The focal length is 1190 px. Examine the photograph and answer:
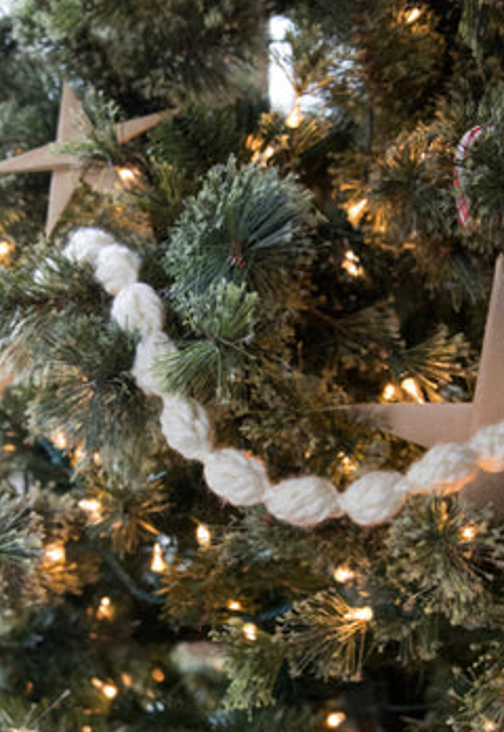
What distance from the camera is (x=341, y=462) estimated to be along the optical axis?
62 centimetres

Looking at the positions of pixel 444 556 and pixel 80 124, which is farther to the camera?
pixel 80 124

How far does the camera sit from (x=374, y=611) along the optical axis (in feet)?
2.04

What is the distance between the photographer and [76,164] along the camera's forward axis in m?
0.70

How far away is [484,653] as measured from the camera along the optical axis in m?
0.65

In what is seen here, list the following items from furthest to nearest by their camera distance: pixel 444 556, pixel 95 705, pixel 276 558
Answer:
pixel 95 705, pixel 276 558, pixel 444 556

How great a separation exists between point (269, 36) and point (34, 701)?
1.54 ft

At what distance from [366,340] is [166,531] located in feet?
0.59

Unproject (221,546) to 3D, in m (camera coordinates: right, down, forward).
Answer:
(-0.02, 0.10, 0.65)

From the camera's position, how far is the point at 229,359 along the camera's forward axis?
0.54 meters

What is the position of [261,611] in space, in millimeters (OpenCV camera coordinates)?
(6, 155, 742)

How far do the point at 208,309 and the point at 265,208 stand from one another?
2.0 inches

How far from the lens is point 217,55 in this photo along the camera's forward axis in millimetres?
706

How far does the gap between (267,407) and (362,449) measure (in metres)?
0.05

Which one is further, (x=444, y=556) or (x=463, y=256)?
(x=463, y=256)

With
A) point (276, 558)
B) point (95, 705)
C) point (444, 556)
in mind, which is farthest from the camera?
point (95, 705)

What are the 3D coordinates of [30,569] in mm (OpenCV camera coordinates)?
(-125, 115, 658)

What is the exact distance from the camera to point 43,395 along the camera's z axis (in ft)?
2.05

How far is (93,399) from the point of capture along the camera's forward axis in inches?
23.6

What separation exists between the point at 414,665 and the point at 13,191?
390 mm

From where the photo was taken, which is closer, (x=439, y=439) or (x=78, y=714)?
(x=439, y=439)

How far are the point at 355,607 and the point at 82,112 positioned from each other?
333 millimetres

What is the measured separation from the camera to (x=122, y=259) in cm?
61
